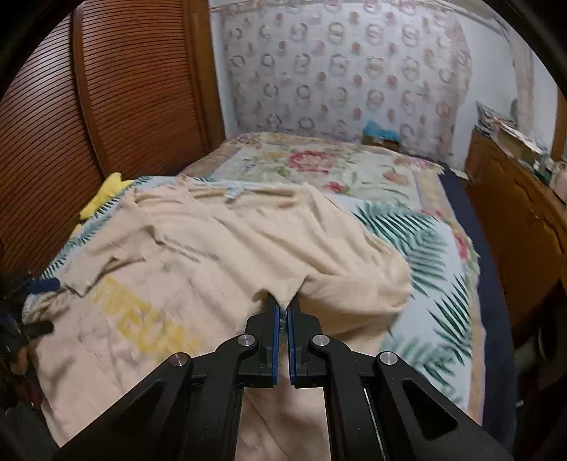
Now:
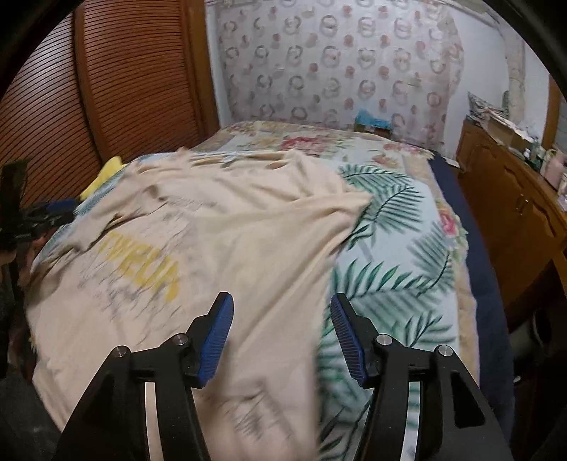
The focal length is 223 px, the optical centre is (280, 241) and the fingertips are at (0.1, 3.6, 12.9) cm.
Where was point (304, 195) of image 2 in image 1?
[322, 252]
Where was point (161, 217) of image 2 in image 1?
[160, 267]
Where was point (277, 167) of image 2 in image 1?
[288, 207]
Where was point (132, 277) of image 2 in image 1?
[132, 340]
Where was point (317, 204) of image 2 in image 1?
[341, 275]
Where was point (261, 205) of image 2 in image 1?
[271, 263]
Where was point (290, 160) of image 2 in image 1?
[302, 198]
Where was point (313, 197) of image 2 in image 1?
[335, 260]
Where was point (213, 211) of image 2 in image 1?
[217, 265]
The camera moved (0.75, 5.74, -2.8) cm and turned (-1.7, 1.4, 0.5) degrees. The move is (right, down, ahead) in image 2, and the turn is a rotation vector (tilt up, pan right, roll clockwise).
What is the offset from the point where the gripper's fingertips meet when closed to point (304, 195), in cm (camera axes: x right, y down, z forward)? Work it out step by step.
Match in image 1: (322, 252)
Lens distortion: small
Corrected for the turn = (322, 252) rotated by (1.7, -1.4, -0.5) degrees = (316, 245)
Shift in y = 245 - 195 = 50 px
Pixels from centre = 245 - 241 = 4 px
Depth = (focal length * move down - pixels from centre * move ahead) / shift = (223 * 5.74 - 4 * (-2.8)) / 50 = (1280.02 - (-11.2)) / 50 = 1291.22 / 50 = 25.8 cm
Right of the camera = (x - centre x) * depth / focal length = (304 - 280) * 25.8 / 223 = 2.8 cm
Down from the camera = (y - centre y) * depth / focal length = (195 - 241) * 25.8 / 223 = -5.3 cm
From the fingertips = (right, down, depth) - fingertips = (2.8, -5.3, 25.8) - (0.1, 3.6, 12.9) = (2.7, -8.9, 12.9) cm
If I closed now, would that point be between the fingertips? no
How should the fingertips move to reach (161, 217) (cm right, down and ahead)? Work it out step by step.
Match in image 1: (160, 267)
Lens distortion: too large to triangulate
Depth ~ 27.0 cm
Right of the camera ~ -16.2 cm
Down from the camera ~ -3.3 cm
From the fingertips = (right, down, depth) - fingertips = (-16.2, -3.3, 27.0) - (0.1, 3.6, 12.9) = (-16.3, -6.9, 14.1) cm
If I closed now, would that point be between the fingertips? no
